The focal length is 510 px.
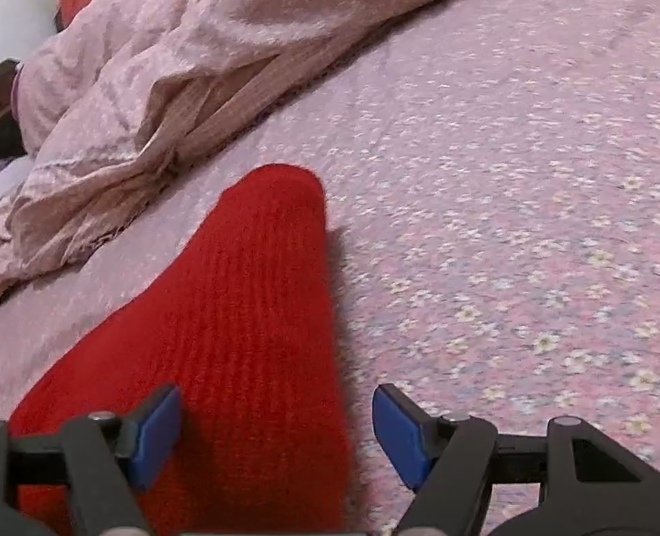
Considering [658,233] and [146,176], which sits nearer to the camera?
[658,233]

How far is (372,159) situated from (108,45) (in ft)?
2.967

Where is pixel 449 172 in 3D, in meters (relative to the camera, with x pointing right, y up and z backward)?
(0.080, 0.064, -0.331)

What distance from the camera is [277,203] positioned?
25.7 cm

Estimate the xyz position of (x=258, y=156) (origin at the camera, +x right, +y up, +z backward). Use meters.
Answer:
(-0.077, 0.122, -0.544)

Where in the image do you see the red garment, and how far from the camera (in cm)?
(240, 315), 18.1 cm

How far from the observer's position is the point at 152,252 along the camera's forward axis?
21.02 inches

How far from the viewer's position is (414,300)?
0.867 feet

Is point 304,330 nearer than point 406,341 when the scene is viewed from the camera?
Yes

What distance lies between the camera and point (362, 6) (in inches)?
22.02

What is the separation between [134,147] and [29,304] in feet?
1.017

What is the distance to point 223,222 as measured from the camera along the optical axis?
0.813ft

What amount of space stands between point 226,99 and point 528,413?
21.12 inches

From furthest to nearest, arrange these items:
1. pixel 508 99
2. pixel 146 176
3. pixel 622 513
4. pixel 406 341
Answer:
pixel 146 176 → pixel 508 99 → pixel 406 341 → pixel 622 513

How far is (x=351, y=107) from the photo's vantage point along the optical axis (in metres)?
0.498

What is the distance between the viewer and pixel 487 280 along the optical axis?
0.807 feet

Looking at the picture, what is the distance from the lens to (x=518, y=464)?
0.283ft

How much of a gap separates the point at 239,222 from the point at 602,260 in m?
0.173
